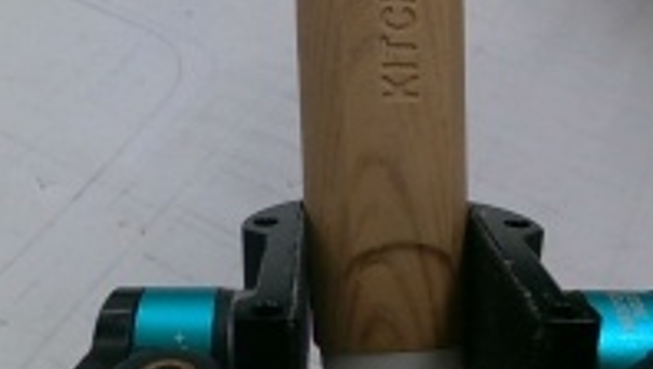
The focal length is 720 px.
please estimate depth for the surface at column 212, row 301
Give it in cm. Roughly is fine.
8 centimetres.
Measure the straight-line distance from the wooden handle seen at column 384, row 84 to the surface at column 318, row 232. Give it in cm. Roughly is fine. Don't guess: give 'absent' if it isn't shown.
2 centimetres.
